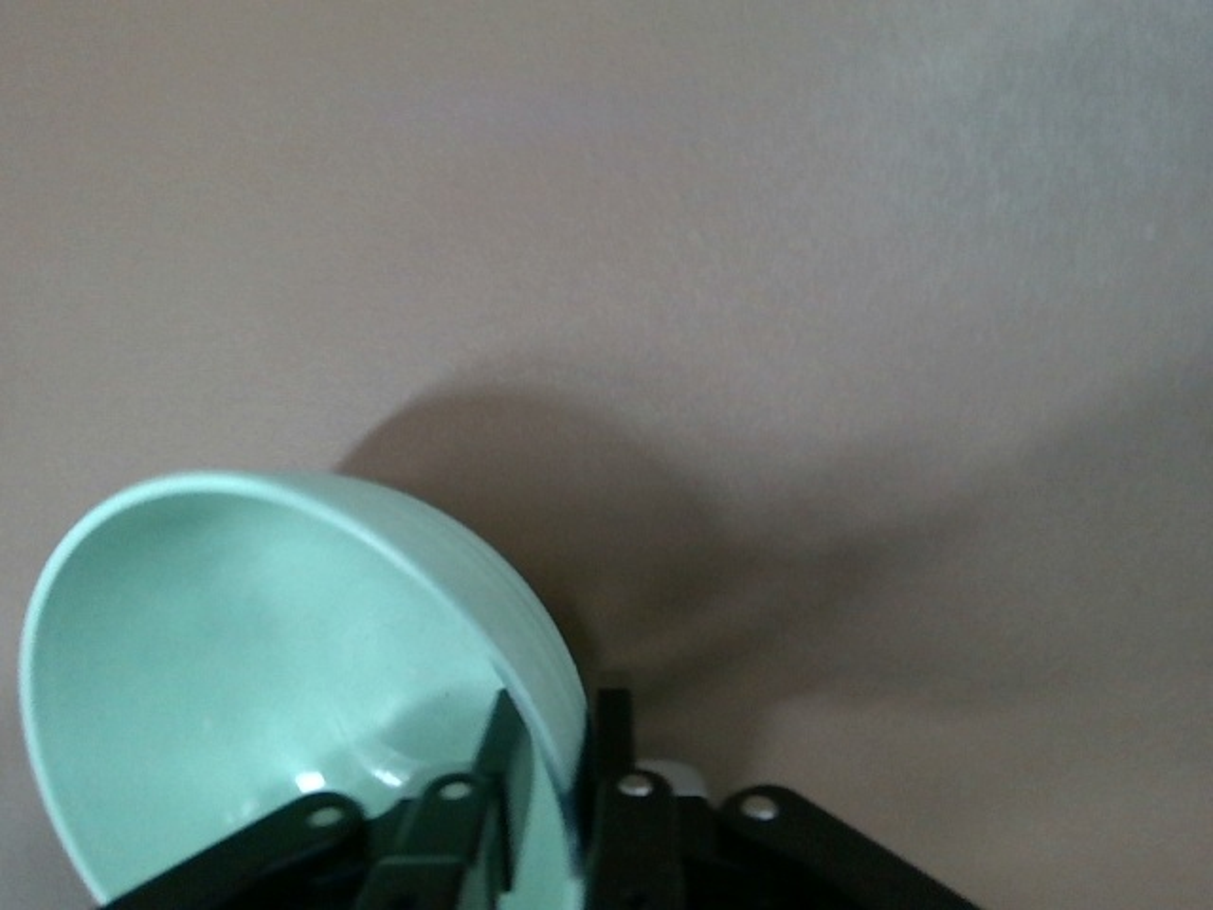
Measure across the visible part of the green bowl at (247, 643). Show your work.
True size ~ 12.2 cm
Edges: (21, 684), (582, 694)
Apparent size = sqrt((582 - 21)**2 + (694 - 684)**2) = 561 px
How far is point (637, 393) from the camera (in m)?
0.172
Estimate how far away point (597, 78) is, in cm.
16.3
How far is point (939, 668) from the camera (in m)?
0.163
